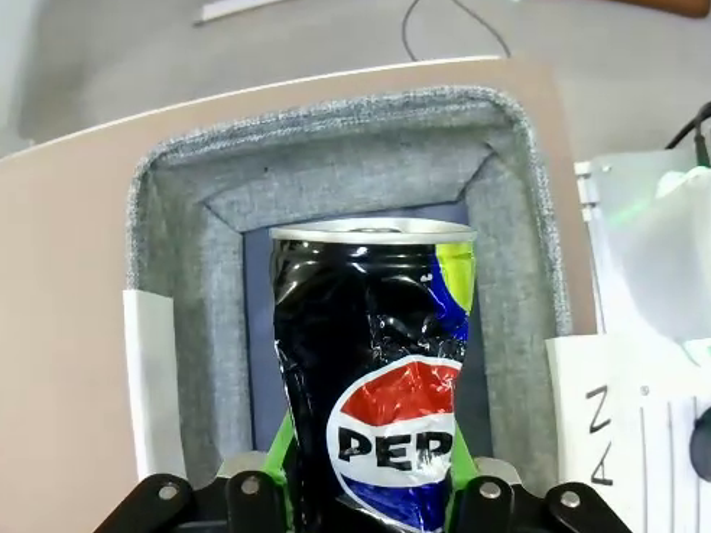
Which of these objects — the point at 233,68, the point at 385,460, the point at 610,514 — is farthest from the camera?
the point at 233,68

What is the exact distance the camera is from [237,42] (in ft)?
4.785

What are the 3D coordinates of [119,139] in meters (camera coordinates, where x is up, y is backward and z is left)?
(0.112, -0.412, 0.201)

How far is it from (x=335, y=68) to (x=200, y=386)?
4.073ft

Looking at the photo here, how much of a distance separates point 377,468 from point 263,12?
1604 millimetres

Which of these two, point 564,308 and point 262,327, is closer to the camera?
point 564,308

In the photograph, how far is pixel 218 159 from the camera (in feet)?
1.003

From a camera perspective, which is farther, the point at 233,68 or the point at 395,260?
the point at 233,68

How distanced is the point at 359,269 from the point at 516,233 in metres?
0.218

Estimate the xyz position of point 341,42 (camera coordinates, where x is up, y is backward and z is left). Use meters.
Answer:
(0.636, -1.400, 0.034)

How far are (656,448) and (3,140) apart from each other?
50.12 inches

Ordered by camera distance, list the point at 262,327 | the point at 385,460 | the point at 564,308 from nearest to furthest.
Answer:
the point at 385,460 < the point at 564,308 < the point at 262,327

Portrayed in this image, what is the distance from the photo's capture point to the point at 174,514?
0.311 ft

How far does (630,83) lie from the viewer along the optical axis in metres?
1.212

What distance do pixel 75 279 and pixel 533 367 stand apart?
35.5 cm

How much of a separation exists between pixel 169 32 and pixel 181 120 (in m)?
1.366

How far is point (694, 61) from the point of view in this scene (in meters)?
1.190

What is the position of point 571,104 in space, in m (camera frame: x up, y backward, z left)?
(0.419, -1.229, -0.553)

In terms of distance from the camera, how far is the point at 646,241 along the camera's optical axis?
16.10 inches

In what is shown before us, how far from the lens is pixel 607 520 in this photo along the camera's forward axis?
0.091 metres

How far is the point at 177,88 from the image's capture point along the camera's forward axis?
1.471 meters

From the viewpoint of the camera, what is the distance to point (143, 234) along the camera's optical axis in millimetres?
279

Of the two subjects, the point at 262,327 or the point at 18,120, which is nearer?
the point at 262,327
